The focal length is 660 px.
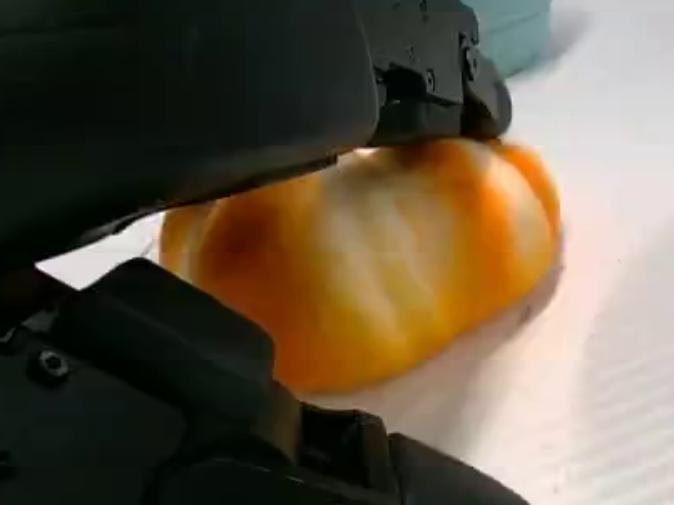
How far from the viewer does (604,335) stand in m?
0.135

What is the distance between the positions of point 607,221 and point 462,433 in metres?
0.078

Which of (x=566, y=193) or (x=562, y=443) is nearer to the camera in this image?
(x=562, y=443)

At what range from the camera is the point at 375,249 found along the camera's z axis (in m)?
0.130

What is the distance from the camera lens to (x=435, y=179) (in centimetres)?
13.4

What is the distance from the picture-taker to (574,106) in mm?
230

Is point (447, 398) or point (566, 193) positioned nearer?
point (447, 398)

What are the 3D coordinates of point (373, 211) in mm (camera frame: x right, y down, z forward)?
(7, -8, 130)

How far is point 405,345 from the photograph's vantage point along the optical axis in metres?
0.133

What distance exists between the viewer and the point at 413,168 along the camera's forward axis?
0.134 m

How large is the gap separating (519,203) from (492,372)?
0.036 meters

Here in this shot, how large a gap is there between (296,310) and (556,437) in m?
0.054

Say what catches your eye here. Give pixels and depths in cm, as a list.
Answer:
- bread [363, 265]: 12.9 cm

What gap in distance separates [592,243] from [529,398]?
55mm

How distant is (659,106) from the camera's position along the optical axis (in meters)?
0.215

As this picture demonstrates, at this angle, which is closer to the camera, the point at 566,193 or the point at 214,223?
the point at 214,223

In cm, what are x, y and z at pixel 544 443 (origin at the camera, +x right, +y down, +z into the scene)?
(3.8, 3.5, 11.6)

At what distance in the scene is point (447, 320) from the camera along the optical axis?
137 mm
